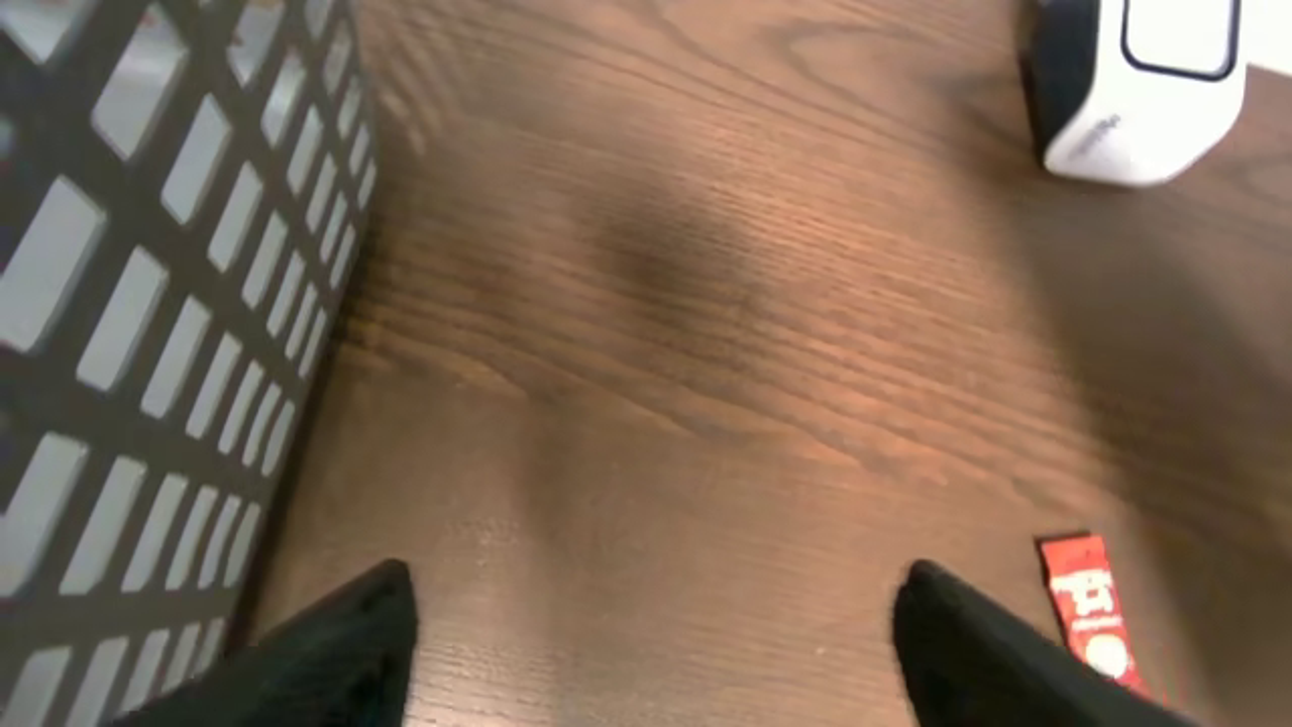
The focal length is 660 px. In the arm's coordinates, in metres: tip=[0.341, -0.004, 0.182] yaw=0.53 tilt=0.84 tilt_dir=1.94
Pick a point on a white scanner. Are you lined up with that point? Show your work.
White scanner: at (1137, 61)
Spot straight below the gripper: (562, 607)
Offset right in the picture ≈ 0.283 m
Offset up in the picture ≈ 0.276 m
Picture right, in the arm's axes = (cos(yaw), sin(yaw)) = (cos(0.53), sin(0.53)) = (0.863, 0.506)
Picture up, in the arm's axes = (-sin(yaw), cos(yaw)) = (-0.506, 0.863)
Move = offset right × picture right + offset up × picture up = 0.283 × (0.863, 0.506) + 0.276 × (-0.506, 0.863) = (0.105, 0.381) m
New position = tip + move = (0.341, -0.004) + (0.105, 0.381) = (0.446, 0.377) m
Length of the move = √(0.105² + 0.381²) = 0.395 m
Lined up (within 0.02 m)? 0.395 ≥ 0.02, so no
